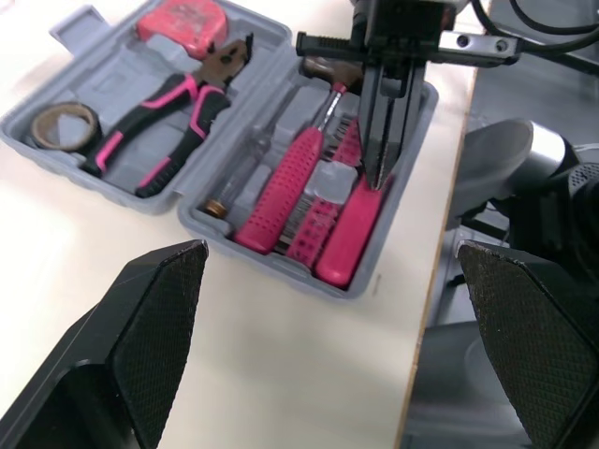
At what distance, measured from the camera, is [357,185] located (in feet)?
0.805

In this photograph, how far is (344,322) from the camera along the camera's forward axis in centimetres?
21.0

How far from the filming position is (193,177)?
22.7 centimetres

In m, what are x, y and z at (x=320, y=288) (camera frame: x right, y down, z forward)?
(0.008, 0.037, 0.204)

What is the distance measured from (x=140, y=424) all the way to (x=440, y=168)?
0.261 m

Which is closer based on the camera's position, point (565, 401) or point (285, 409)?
point (565, 401)

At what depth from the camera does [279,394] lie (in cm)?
18.6

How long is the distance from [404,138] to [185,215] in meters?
0.133

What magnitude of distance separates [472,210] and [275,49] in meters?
0.296

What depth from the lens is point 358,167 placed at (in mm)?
252

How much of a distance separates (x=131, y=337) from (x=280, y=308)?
0.151m

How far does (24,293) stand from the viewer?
19.2 cm

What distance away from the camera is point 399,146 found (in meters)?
0.214

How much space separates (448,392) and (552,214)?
168 mm

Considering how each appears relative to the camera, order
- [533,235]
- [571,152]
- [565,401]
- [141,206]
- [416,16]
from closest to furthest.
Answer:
[565,401] → [416,16] → [141,206] → [533,235] → [571,152]

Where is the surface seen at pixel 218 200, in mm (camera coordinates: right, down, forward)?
(-54, -13, 227)

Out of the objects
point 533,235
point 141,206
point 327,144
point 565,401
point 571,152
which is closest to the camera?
point 565,401

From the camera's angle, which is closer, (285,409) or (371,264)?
(285,409)

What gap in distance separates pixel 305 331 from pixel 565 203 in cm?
24.5

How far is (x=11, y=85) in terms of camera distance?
0.839 feet

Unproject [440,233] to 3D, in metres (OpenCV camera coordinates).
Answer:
(0.091, 0.008, 0.250)

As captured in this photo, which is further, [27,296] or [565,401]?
[27,296]

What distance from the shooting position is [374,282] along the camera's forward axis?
225 mm
